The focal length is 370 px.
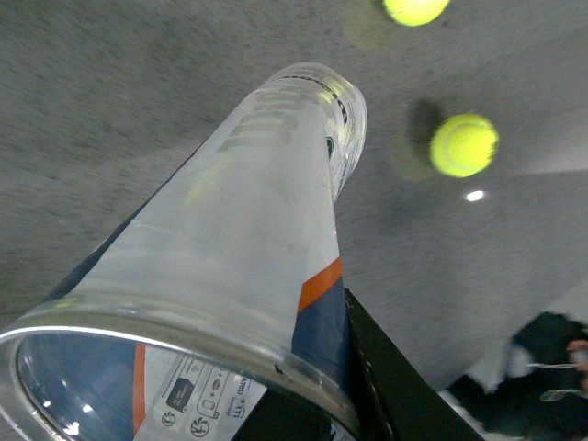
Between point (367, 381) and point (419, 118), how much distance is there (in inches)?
15.71

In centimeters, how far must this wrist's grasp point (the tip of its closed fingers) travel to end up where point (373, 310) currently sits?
30.7

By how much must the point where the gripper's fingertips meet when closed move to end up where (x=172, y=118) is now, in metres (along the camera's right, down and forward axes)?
(-0.101, -0.103, 0.176)

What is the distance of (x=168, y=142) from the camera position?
0.277m

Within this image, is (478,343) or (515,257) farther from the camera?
(515,257)

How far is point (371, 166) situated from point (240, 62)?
16.4 centimetres

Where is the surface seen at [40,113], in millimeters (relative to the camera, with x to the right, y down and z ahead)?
(-164, -73, 236)

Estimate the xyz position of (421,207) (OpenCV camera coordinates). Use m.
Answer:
(0.147, -0.021, 0.421)

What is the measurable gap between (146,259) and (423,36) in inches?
17.55

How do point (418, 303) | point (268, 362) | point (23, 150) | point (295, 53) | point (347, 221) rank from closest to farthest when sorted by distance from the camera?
point (268, 362), point (23, 150), point (295, 53), point (347, 221), point (418, 303)

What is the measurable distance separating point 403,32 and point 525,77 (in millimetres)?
249

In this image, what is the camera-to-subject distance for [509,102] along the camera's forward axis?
0.505 metres

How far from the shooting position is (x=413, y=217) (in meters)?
0.416

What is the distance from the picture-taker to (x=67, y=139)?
0.244 m

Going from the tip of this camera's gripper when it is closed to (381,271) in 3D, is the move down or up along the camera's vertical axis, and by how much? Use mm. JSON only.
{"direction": "down", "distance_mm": 28}

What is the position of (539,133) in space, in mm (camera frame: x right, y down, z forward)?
(374, -140, 552)

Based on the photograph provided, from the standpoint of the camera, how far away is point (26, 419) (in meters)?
0.076

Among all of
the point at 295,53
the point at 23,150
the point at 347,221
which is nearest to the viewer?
the point at 23,150

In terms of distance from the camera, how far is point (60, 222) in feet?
0.799

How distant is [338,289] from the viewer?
7.8cm

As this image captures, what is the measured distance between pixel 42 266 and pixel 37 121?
0.095 metres

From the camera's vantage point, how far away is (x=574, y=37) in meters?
0.595

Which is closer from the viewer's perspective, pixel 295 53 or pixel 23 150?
pixel 23 150

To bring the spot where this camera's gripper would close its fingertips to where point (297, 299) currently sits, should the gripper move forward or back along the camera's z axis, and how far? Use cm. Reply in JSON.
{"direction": "back", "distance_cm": 3.4}

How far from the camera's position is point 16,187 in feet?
0.758

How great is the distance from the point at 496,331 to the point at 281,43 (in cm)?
47.3

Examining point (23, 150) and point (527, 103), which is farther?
point (527, 103)
